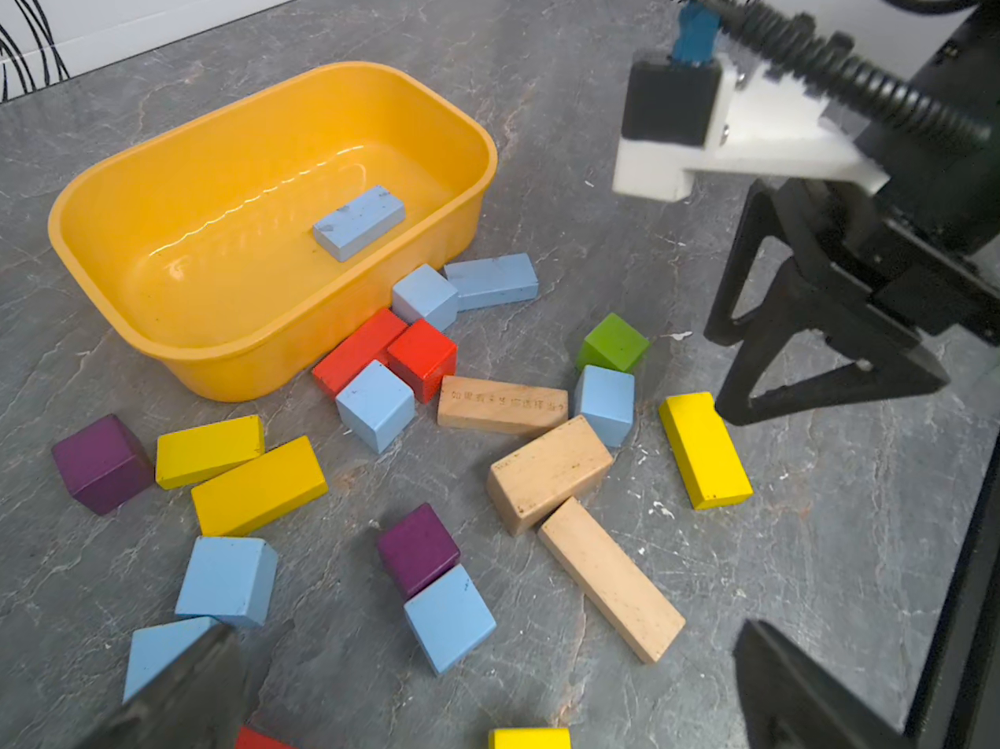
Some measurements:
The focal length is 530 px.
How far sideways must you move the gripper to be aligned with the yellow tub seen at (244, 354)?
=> Left 118 millimeters.
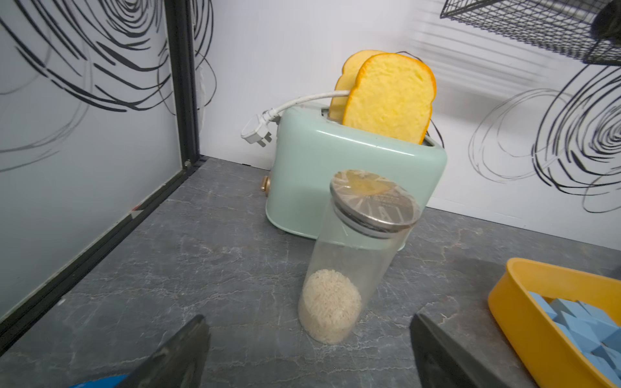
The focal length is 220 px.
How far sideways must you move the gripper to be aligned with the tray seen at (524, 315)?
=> Right 245 millimeters.
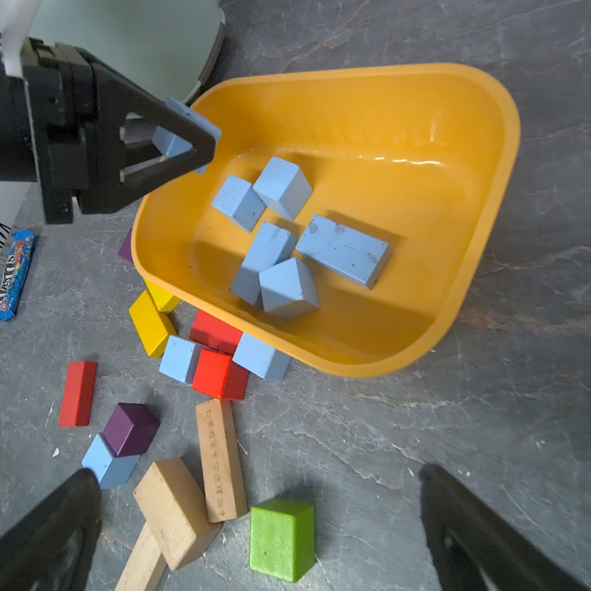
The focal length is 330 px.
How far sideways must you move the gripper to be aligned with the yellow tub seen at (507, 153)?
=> Right 110 millimeters.
